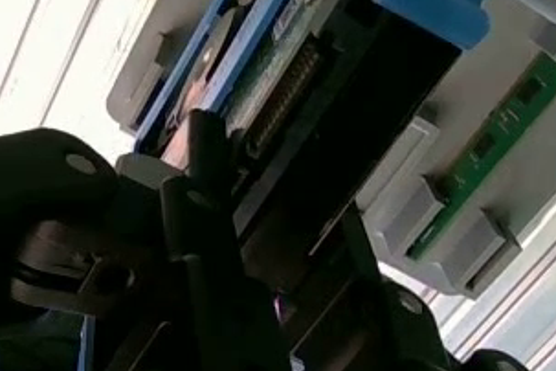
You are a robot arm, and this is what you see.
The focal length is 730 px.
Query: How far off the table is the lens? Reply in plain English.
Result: The camera is at 325 mm.
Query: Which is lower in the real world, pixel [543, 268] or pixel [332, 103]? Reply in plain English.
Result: It's pixel [543, 268].
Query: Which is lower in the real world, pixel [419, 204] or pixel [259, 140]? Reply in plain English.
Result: It's pixel [419, 204].
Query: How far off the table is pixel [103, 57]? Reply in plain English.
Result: It's 0 mm up.
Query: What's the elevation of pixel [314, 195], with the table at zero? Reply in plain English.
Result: It's 203 mm up.
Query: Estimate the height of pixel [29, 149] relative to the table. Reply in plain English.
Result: It's 226 mm up.
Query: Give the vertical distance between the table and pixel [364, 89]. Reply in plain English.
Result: Its height is 202 mm.
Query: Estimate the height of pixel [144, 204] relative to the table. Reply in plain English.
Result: It's 222 mm up.
